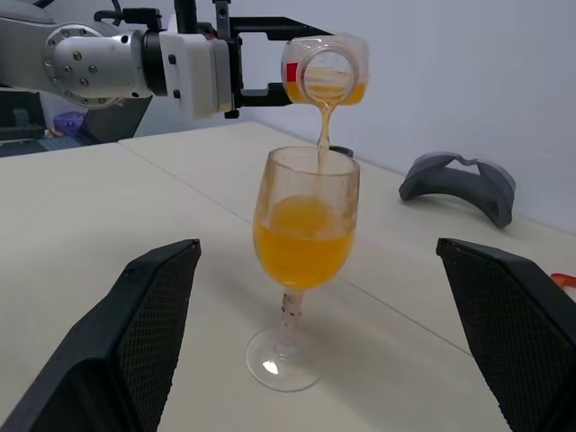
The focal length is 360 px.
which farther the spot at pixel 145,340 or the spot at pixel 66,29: the spot at pixel 66,29
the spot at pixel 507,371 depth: 72mm
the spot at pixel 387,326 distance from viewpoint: 345mm
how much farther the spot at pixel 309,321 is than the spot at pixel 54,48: 86mm
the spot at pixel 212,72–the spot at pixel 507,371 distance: 223mm
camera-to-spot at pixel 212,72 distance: 229mm
